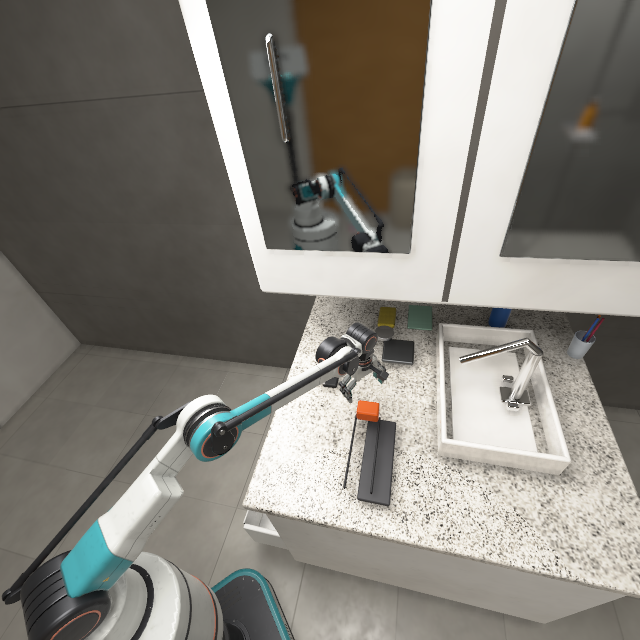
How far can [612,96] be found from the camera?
677 mm

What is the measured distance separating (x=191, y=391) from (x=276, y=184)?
202.2 cm

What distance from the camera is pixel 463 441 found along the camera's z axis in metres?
1.07

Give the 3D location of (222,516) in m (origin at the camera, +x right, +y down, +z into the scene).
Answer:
(-0.541, 1.091, 1.912)

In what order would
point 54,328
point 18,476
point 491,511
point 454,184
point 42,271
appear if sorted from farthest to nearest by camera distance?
point 54,328, point 42,271, point 18,476, point 491,511, point 454,184

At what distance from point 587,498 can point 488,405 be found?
36.3 cm

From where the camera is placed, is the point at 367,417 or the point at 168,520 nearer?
the point at 367,417

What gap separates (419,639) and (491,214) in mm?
1740

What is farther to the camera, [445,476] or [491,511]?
[445,476]

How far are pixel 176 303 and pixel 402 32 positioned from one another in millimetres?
2109

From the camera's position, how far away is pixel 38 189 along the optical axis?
6.412ft

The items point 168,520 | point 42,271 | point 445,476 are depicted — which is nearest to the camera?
point 445,476

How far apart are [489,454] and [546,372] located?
1.608 ft

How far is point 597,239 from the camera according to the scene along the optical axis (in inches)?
34.33

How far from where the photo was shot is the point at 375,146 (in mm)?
837

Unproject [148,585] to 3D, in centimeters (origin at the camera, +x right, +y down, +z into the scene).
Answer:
(-40.9, 63.3, 82.1)

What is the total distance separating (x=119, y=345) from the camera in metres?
2.95

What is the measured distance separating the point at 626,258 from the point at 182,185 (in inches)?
70.00

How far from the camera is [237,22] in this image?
72.9 centimetres

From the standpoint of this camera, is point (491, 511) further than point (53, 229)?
No

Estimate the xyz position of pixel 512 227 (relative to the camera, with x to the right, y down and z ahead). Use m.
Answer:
(0.502, -0.241, 0.899)

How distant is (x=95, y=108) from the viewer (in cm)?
155.3

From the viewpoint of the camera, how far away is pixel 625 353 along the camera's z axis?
1.83 meters
